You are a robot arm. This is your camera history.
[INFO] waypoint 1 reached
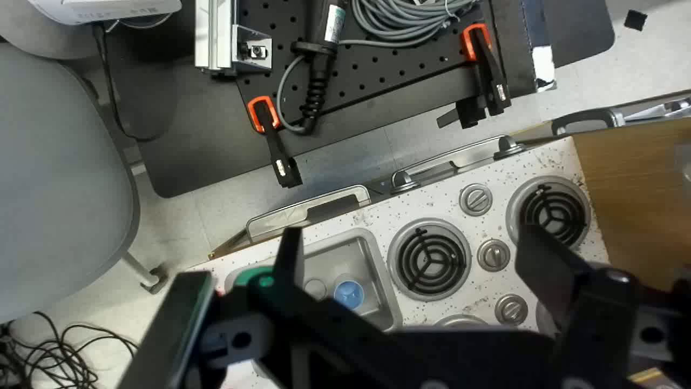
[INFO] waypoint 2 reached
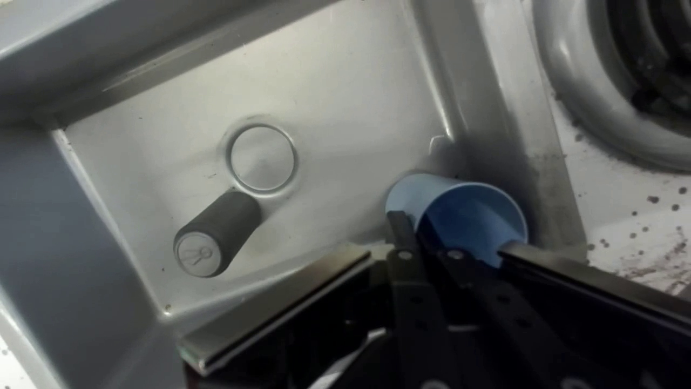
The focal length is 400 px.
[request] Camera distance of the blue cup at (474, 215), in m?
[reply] 0.185
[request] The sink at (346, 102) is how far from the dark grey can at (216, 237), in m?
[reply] 0.099
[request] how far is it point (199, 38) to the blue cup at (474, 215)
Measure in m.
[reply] 0.169
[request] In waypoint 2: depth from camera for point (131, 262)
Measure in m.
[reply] 0.244
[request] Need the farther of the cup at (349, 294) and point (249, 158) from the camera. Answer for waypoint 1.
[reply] cup at (349, 294)
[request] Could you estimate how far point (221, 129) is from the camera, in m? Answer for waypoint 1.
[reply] 0.485
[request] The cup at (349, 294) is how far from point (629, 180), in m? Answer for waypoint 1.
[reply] 0.451
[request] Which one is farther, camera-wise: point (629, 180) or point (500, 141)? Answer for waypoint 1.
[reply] point (500, 141)
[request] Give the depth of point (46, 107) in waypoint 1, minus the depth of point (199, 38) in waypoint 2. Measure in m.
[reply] 0.495
